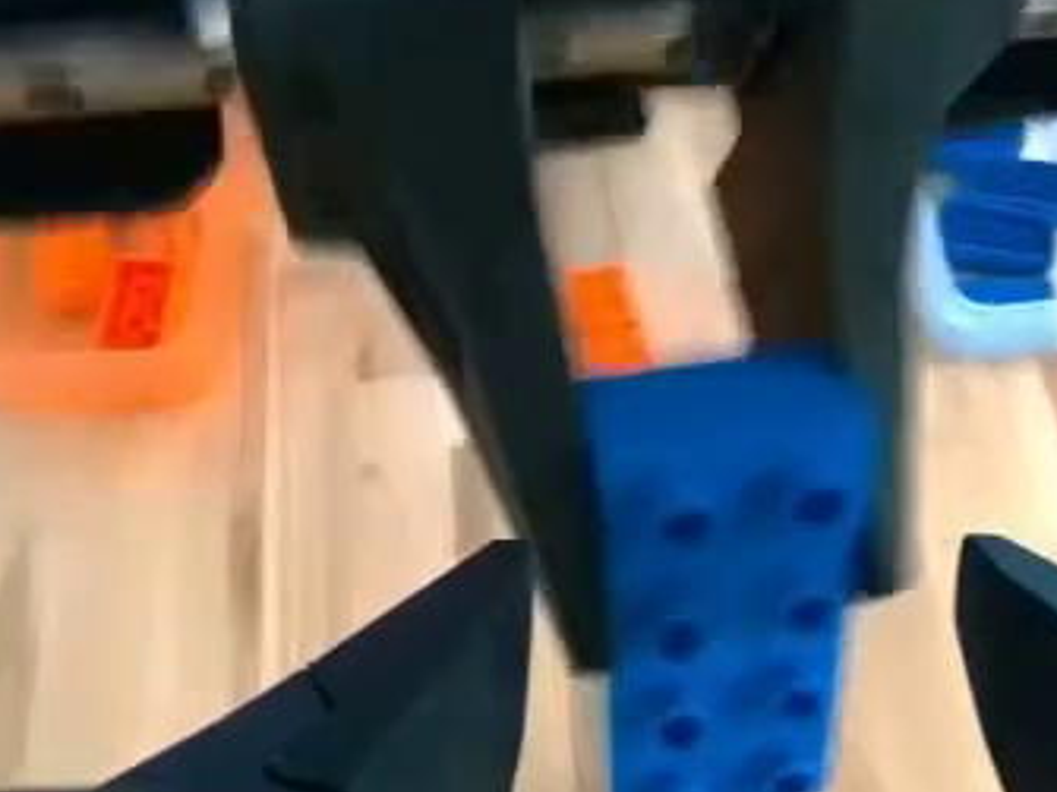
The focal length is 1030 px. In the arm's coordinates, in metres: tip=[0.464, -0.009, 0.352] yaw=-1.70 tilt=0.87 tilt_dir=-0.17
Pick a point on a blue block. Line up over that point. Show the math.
Blue block: pixel (736, 446)
Where the gripper would land: (741, 617)
Offset right in the image ≈ -0.002 m
Offset up in the image ≈ 0.014 m
Image right, in the arm's axes = (cos(yaw), sin(yaw)) = (cos(-1.70), sin(-1.70)) = (-0.129, -0.992)
Image up, in the arm's axes = (-sin(yaw), cos(yaw)) = (0.992, -0.129)
Move = offset right * image right + offset up * image up = -0.002 * (-0.129, -0.992) + 0.014 * (0.992, -0.129) = (0.014, 0.000) m
Goal = tip + move = (0.464, -0.009) + (0.014, 0.000) = (0.478, -0.009) m
Length of the move = sqrt(0.014^2 + 0.000^2) = 0.014 m
Lined up to begin with (within 0.02 m)? 0.014 < 0.02, so yes
